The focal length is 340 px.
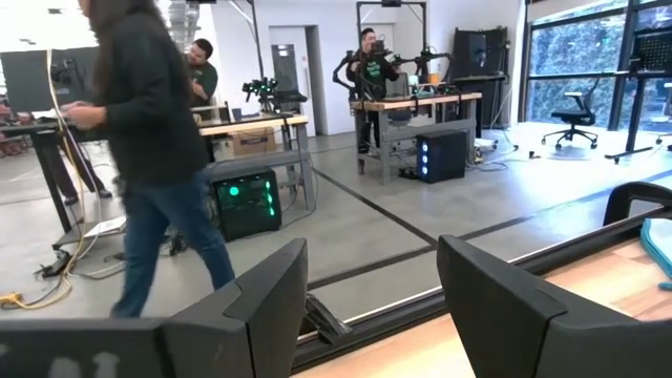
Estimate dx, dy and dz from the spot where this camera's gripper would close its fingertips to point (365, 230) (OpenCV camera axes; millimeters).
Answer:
(200, 280, 2597)

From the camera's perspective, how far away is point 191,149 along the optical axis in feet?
4.432

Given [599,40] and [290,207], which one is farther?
[599,40]

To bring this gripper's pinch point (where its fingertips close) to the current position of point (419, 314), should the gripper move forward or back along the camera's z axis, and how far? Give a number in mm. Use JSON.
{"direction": "forward", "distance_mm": 263}

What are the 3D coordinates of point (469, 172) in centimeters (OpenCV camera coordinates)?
(152.0, -23.4, 395.9)

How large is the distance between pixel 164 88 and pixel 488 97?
14.883 ft

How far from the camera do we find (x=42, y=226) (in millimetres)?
3168

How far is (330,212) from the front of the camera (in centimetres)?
310.8

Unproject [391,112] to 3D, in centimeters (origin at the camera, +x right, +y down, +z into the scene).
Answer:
(57.3, -88.7, 377.7)

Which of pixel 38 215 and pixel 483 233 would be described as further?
pixel 38 215

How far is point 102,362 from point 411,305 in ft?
1.243

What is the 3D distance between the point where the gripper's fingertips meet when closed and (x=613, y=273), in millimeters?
468

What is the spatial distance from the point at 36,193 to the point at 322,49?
4.563 meters

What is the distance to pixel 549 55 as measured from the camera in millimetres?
5164

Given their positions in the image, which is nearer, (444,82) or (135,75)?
(135,75)

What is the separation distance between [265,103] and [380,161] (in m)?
1.437

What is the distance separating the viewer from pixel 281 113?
2.880 metres

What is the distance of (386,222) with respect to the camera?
9.291 feet

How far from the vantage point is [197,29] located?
3944 millimetres

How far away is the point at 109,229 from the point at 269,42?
13.202ft

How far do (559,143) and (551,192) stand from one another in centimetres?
199.1

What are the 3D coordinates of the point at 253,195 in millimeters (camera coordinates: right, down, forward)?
(-694, 24, 2751)

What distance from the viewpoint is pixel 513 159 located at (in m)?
4.361

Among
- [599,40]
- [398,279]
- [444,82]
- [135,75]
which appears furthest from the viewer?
[599,40]

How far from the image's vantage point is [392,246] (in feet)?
7.938

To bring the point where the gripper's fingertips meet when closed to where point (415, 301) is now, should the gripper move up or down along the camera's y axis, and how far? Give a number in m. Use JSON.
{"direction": "down", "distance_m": 0.105}

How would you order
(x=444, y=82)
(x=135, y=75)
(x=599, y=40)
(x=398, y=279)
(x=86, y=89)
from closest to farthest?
1. (x=135, y=75)
2. (x=398, y=279)
3. (x=86, y=89)
4. (x=444, y=82)
5. (x=599, y=40)
